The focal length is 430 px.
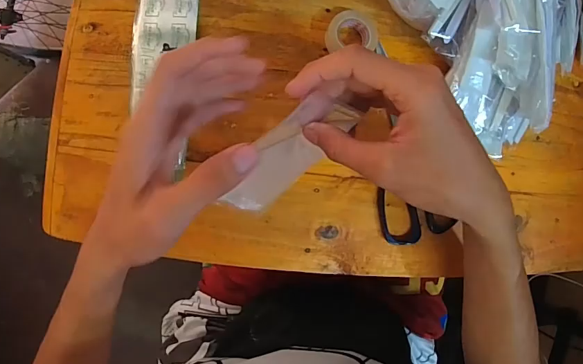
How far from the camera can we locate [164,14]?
0.336m

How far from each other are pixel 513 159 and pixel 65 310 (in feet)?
1.390

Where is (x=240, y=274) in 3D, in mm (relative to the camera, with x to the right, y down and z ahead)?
(-57, 107, 483)

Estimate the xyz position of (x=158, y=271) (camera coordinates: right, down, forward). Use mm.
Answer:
(-376, 264, 1167)

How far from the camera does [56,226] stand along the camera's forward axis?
0.347m

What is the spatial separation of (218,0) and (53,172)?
8.59 inches

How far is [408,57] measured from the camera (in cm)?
37.3

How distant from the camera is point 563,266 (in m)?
0.409

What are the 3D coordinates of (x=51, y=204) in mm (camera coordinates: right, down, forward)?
(-216, 25, 344)

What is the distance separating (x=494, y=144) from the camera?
1.192 feet

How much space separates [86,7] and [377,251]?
350 millimetres

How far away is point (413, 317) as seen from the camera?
51.8 centimetres

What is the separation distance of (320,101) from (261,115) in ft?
0.295

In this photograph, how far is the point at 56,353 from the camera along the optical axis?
28.7 cm

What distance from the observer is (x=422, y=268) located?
385 mm

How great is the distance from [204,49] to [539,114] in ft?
0.899

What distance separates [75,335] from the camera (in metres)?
0.283

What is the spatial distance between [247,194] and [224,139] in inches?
2.04
